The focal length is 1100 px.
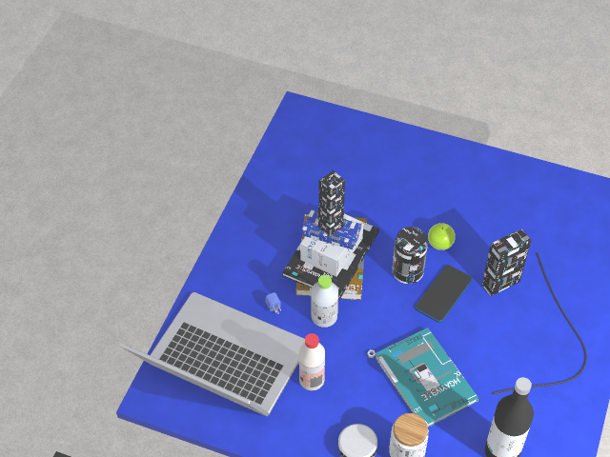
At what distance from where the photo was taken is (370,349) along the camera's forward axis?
252.8cm

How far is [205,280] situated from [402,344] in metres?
0.505

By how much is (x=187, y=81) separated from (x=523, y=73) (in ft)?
4.350

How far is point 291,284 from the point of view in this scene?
8.689 ft

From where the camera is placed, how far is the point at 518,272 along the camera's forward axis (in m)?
2.606

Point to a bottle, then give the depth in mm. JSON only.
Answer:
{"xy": [312, 363], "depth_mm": 2376}

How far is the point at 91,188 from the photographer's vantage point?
3985 millimetres

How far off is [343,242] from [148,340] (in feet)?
4.071

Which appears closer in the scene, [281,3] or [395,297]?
[395,297]

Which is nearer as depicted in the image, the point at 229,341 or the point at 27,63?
the point at 229,341

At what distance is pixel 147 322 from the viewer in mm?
3640

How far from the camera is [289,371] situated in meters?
2.490

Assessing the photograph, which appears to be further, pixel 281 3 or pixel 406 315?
pixel 281 3

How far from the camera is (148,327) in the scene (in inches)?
142.85

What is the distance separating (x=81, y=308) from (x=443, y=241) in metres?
1.503

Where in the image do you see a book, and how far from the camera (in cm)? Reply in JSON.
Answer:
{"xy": [426, 377], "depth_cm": 247.2}

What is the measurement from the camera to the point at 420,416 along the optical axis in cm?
231.1

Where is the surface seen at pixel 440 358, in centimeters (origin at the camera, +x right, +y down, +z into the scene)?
(31.0, 29.7, 250.2)

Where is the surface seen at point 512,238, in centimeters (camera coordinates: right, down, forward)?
(47.5, 2.3, 251.2)
